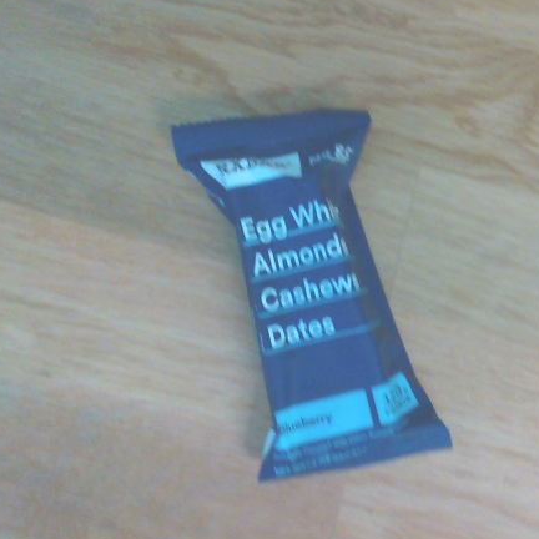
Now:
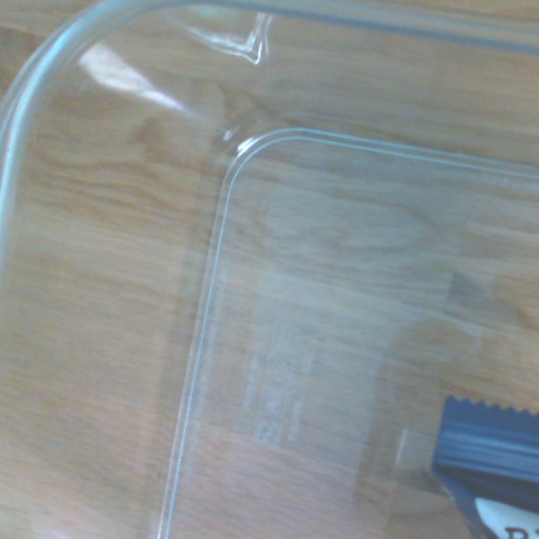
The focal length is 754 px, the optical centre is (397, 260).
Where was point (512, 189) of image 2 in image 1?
out of view
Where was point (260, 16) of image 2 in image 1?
out of view
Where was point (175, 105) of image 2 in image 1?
out of view
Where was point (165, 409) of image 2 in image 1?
out of view
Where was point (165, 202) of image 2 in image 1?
out of view
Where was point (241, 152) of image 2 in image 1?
out of view
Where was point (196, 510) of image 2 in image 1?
out of view
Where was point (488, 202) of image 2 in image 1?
out of view
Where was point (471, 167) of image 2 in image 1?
out of view
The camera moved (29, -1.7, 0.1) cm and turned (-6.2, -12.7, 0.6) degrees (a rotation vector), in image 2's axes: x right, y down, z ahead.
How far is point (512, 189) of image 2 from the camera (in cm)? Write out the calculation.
Match in image 1: out of view, so can't triangulate
Depth ≈ 21.7 cm
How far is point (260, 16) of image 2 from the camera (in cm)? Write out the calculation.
Match in image 1: out of view, so can't triangulate
Depth ≈ 22.7 cm
